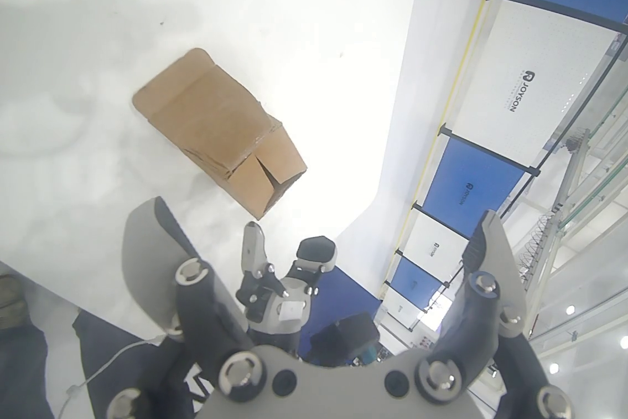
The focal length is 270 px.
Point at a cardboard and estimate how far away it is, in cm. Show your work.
Location: (205, 112)
Edges: (161, 72), (287, 187)
Apparent span = √((287 - 161)² + (187 - 72)²) = 171 px
Real span ≈ 15.7 cm
Depth = focal length × real span / apparent span = 270 × 15.7 / 171 = 24.8 cm
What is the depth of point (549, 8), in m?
2.050
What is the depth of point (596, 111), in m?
3.773
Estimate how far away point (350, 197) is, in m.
0.665
